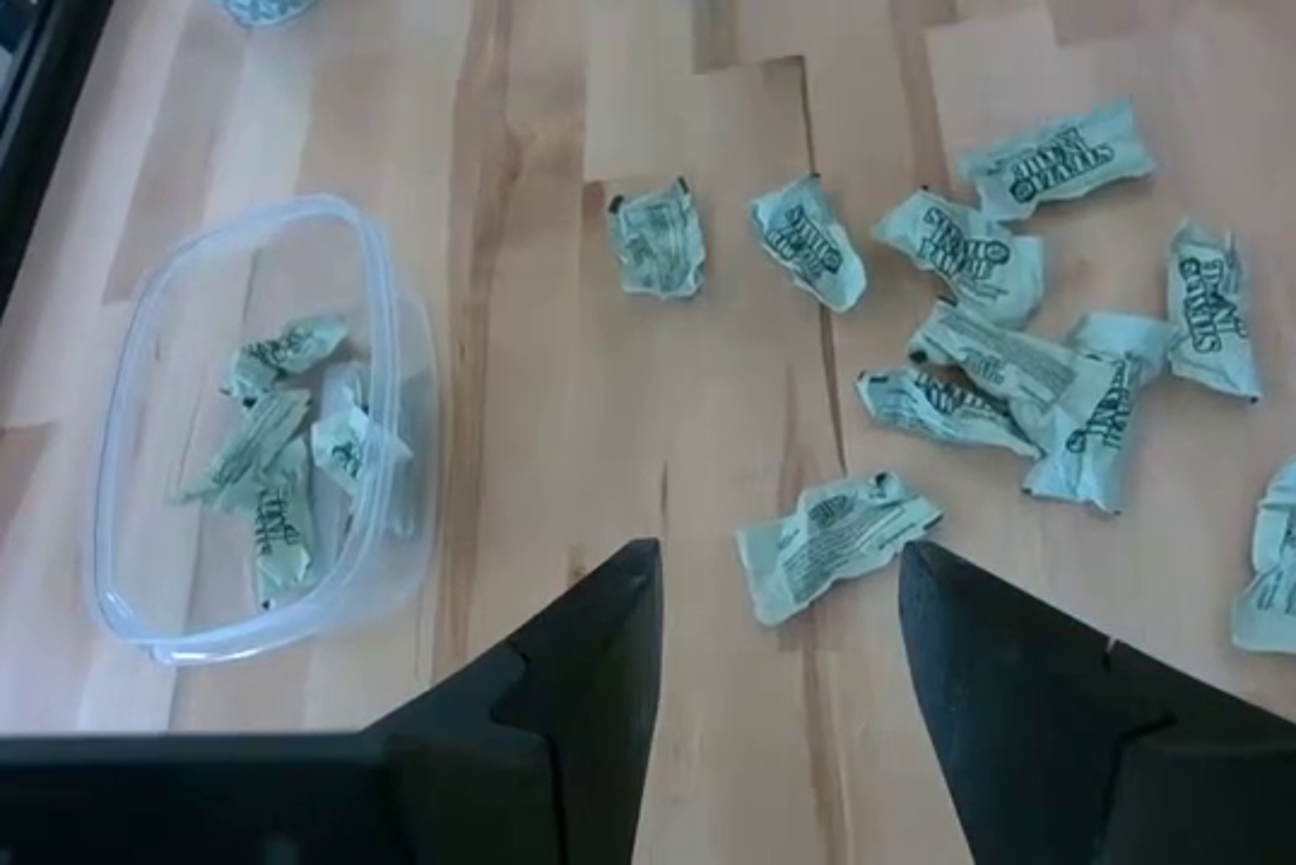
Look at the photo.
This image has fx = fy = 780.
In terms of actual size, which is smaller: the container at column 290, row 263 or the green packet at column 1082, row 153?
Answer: the green packet
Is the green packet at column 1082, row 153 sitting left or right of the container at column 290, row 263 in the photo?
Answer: right
